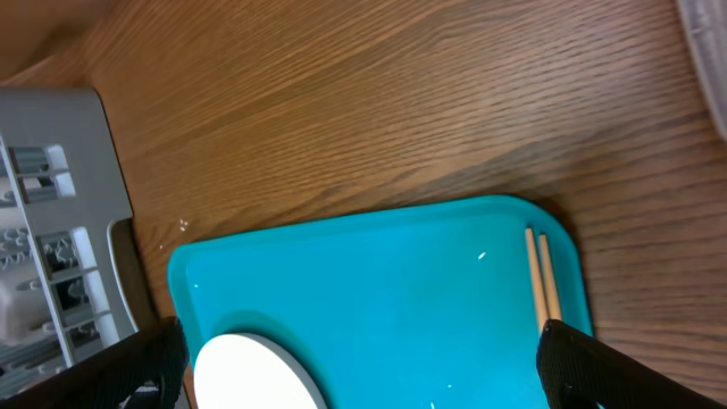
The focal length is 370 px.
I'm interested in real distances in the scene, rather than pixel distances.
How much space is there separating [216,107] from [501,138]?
10.68 inches

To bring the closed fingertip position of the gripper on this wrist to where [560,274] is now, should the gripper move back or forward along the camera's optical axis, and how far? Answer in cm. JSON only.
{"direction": "forward", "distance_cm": 14.0}

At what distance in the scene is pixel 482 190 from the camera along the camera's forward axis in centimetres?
25.7

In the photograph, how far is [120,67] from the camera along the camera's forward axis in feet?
1.41

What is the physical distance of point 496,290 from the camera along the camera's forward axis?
0.26m

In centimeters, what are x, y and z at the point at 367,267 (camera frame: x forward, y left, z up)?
(31.0, -0.6, -5.4)

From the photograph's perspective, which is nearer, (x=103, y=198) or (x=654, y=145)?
(x=654, y=145)

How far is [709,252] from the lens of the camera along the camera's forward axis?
20.4cm

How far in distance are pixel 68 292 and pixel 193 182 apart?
0.19 metres

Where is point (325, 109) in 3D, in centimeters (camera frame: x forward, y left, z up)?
(30.7, 2.9, 7.7)

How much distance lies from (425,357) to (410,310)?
0.04 meters

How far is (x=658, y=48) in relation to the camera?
0.20m

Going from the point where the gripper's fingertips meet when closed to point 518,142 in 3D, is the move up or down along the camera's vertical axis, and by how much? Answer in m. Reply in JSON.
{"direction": "up", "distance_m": 0.074}

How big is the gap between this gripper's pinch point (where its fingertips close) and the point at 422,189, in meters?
0.20

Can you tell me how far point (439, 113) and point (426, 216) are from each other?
0.07m

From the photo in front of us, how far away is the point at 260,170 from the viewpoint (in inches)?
13.86

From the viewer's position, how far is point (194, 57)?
1.209 feet

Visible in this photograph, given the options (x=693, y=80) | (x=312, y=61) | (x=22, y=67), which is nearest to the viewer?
(x=693, y=80)

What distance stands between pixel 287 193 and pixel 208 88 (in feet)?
0.45

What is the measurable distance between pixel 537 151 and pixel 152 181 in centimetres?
41.3

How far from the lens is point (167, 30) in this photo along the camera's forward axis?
1.249 feet

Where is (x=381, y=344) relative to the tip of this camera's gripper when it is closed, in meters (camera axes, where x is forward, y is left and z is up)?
(0.222, -0.018, -0.087)

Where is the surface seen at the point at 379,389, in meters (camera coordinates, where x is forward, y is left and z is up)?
(0.325, -0.018, -0.165)

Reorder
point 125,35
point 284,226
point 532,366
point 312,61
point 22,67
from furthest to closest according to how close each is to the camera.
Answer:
point 22,67 > point 125,35 > point 284,226 > point 312,61 > point 532,366

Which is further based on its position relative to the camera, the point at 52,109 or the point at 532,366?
the point at 52,109

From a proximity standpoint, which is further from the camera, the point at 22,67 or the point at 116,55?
the point at 22,67

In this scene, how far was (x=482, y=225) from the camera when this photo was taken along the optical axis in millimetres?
258
